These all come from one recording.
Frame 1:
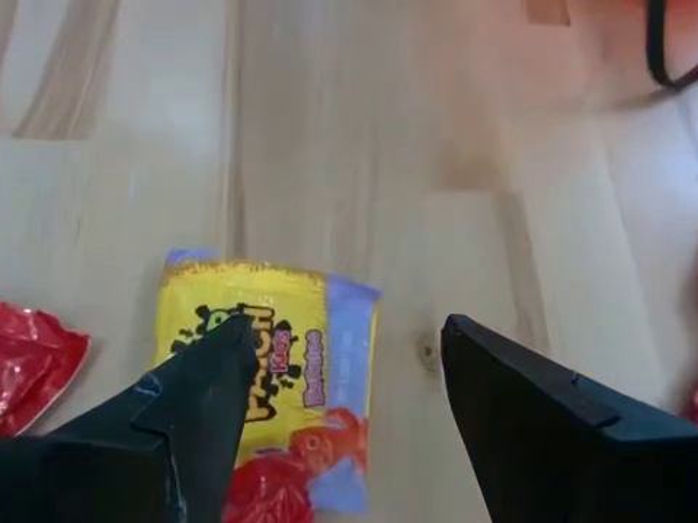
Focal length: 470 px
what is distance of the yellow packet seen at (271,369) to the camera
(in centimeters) 15.4 cm.
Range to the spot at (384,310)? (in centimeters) I'd say 17.8 cm.
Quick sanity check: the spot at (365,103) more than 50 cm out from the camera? no
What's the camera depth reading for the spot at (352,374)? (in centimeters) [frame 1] It's 16.2 cm away.
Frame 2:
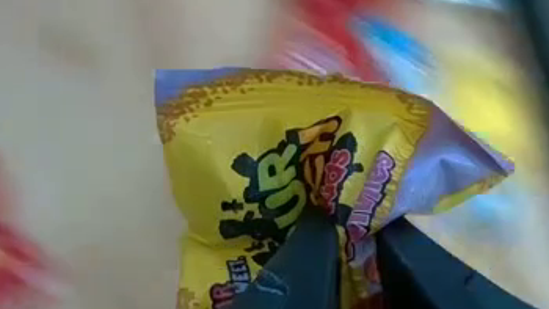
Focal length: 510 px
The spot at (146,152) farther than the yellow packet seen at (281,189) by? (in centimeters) 14.4 cm farther.
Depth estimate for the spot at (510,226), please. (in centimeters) Maybe 32.2 cm.
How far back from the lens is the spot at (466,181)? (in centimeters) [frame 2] Depth: 10.2 cm.
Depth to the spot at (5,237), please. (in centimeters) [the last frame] Its depth is about 22.2 cm.
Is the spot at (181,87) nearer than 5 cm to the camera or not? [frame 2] no
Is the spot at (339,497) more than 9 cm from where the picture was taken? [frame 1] yes
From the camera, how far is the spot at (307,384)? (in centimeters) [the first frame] That's 15.6 cm.
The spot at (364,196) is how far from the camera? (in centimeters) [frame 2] Roughly 9.5 cm.
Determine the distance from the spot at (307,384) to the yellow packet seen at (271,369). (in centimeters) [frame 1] It's about 1.3 cm.
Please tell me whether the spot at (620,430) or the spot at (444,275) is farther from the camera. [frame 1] The spot at (444,275), it's more distant.
